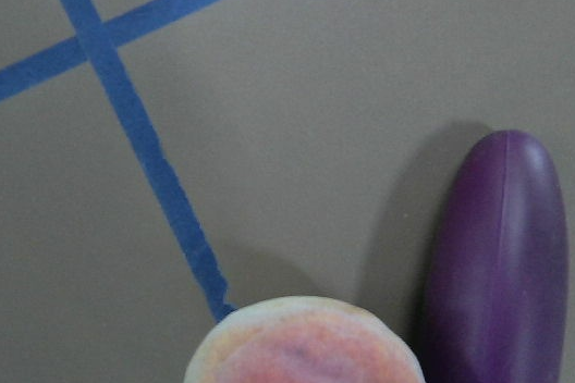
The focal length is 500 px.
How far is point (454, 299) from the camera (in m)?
0.156
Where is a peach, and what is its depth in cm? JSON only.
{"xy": [294, 362], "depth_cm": 12.4}
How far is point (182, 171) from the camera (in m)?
0.179
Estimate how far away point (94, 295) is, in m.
0.178
